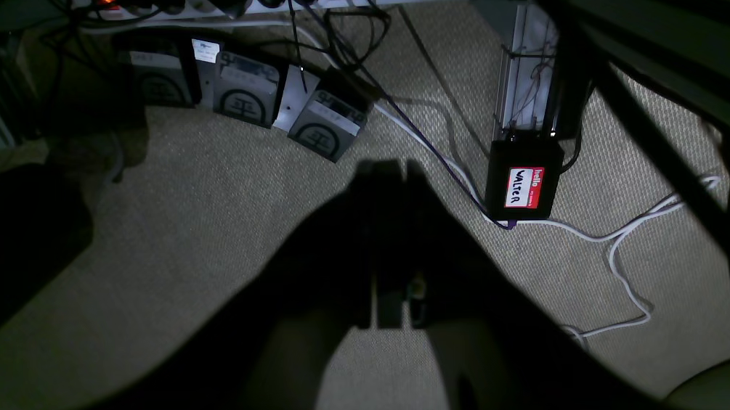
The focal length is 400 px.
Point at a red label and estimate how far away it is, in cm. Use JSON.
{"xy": [522, 180], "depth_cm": 59.8}
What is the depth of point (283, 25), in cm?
56.5
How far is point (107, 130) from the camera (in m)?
0.659
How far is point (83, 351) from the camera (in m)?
1.056
